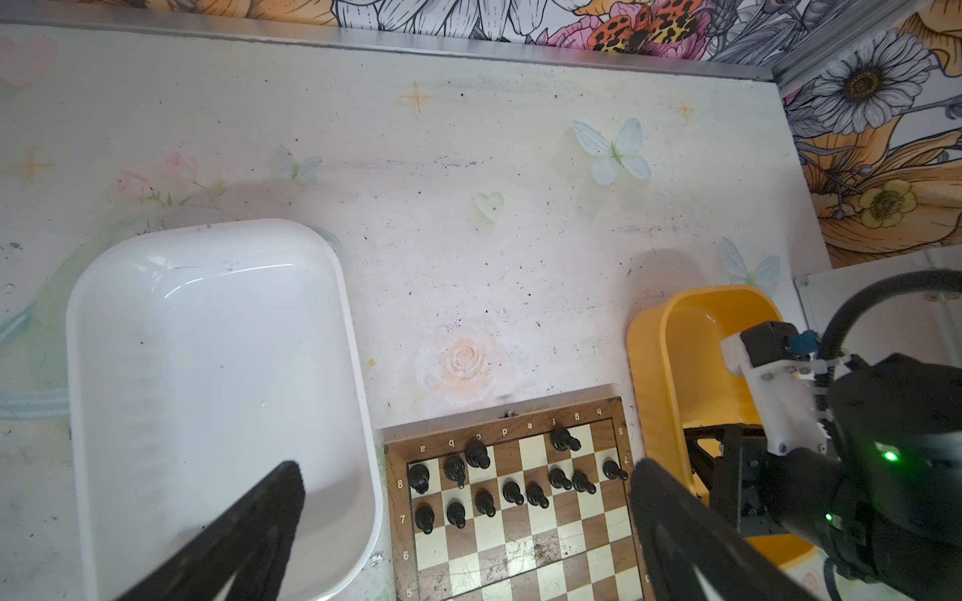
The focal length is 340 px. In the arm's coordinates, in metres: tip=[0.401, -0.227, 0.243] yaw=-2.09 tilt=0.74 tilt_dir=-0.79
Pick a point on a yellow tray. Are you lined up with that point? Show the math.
Yellow tray: at (689, 393)
Spot straight below the gripper: (405, 410)
Offset right in the picture ≈ 0.319 m
Offset up in the picture ≈ 0.010 m
Picture right, in the arm's axes = (cos(yaw), sin(yaw)) = (cos(-2.09), sin(-2.09)) = (-0.496, -0.868)
Picture up, in the arm's axes = (-sin(yaw), cos(yaw)) = (0.868, -0.496)
Move = offset right × picture right + offset up × picture up = 0.319 × (-0.496, -0.868) + 0.010 × (0.868, -0.496) = (-0.150, -0.282) m
New position = tip + move = (0.401, -0.227) + (-0.150, -0.282) = (0.251, -0.509) m
Distance to move = √((-0.150)² + (-0.282)²) = 0.319 m
Lined up (within 0.02 m)? 0.319 ≥ 0.02, so no
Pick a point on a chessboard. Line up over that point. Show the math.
Chessboard: at (526, 535)
Spot straight below the gripper: (405, 410)
Offset right in the picture ≈ 0.110 m
Offset up in the picture ≈ -0.101 m
Picture right, in the arm's axes = (cos(yaw), sin(yaw)) = (cos(-2.09), sin(-2.09)) = (-0.496, -0.868)
Picture up, in the arm's axes = (-sin(yaw), cos(yaw)) = (0.868, -0.496)
Move = offset right × picture right + offset up × picture up = 0.110 × (-0.496, -0.868) + (-0.101) × (0.868, -0.496) = (-0.142, -0.045) m
New position = tip + move = (0.401, -0.227) + (-0.142, -0.045) = (0.259, -0.272) m
Distance to move = √((-0.142)² + (-0.045)²) = 0.149 m
Lined up before moving (within 0.02 m)? 0.149 ≥ 0.02, so no
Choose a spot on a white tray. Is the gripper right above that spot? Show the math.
White tray: at (215, 372)
Spot straight below the gripper: (405, 410)
Offset right in the picture ≈ -0.154 m
Offset up in the picture ≈ 0.032 m
Picture right, in the arm's axes = (cos(yaw), sin(yaw)) = (cos(-2.09), sin(-2.09)) = (-0.496, -0.868)
Picture up, in the arm's axes = (-sin(yaw), cos(yaw)) = (0.868, -0.496)
Move = offset right × picture right + offset up × picture up = -0.154 × (-0.496, -0.868) + 0.032 × (0.868, -0.496) = (0.104, 0.118) m
New position = tip + move = (0.401, -0.227) + (0.104, 0.118) = (0.505, -0.109) m
Distance to move = √(0.104² + 0.118²) = 0.157 m
Lined up (within 0.02 m)? 0.157 ≥ 0.02, so no
